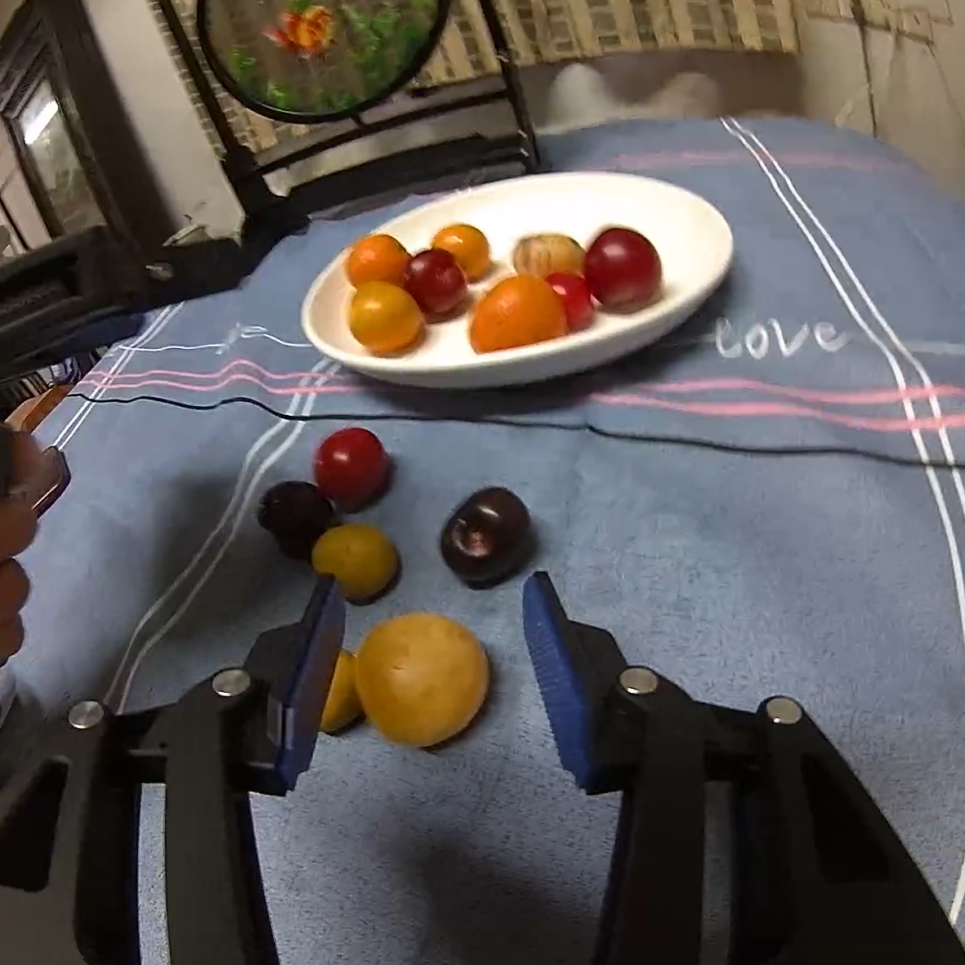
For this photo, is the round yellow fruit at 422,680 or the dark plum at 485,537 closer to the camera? The round yellow fruit is the nearer one.
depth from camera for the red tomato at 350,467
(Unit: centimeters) About 20 centimeters.
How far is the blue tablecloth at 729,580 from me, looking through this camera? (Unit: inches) Around 5 inches.
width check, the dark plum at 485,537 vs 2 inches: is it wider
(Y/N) N
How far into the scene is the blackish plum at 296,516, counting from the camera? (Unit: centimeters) 18 centimeters.
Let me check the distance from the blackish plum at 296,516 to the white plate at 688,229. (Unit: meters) It's about 0.26 meters.
